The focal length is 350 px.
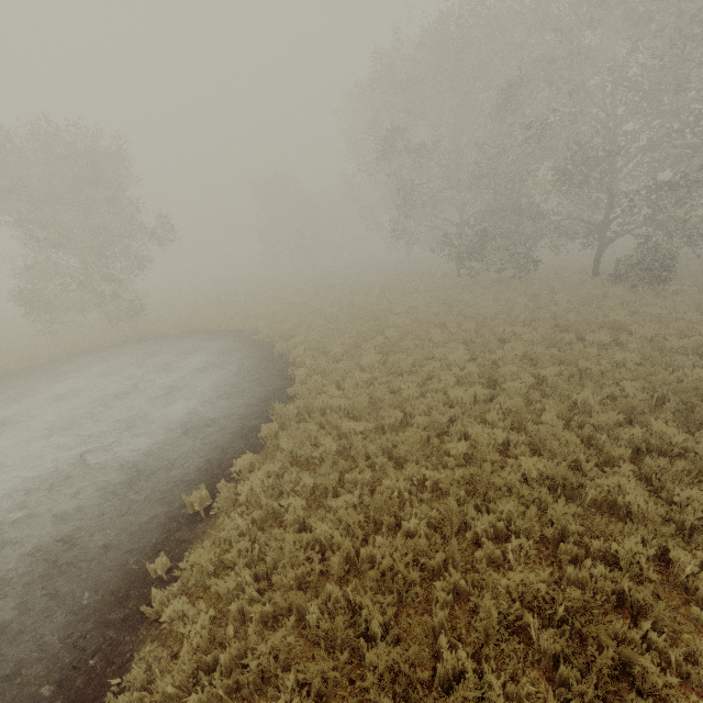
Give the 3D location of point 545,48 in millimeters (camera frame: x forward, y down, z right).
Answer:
(17266, -14865, 9523)

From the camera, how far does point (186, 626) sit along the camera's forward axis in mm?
4422

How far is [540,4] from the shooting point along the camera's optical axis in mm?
16453

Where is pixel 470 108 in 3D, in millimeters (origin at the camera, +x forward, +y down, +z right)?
(20891, -14460, 7083)

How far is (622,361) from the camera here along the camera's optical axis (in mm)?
10016

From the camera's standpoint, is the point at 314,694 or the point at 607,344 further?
the point at 607,344

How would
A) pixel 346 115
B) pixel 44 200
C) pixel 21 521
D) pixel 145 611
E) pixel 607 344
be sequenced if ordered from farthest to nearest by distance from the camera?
1. pixel 346 115
2. pixel 44 200
3. pixel 607 344
4. pixel 21 521
5. pixel 145 611

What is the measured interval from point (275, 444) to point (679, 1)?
22.5 meters

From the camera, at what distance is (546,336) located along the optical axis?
40.2ft

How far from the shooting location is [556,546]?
17.1ft

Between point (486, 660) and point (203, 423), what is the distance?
8542 millimetres

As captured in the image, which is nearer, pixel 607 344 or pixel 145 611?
pixel 145 611

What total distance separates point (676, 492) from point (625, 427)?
2216mm

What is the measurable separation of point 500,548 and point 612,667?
1671 mm

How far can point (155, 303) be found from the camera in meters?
30.8

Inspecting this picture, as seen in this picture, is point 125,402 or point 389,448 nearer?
point 389,448

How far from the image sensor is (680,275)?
19188mm

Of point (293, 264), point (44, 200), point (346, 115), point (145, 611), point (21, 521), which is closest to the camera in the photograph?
point (145, 611)

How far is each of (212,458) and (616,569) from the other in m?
7.79

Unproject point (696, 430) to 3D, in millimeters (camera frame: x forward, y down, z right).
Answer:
(7184, 1605, 7060)
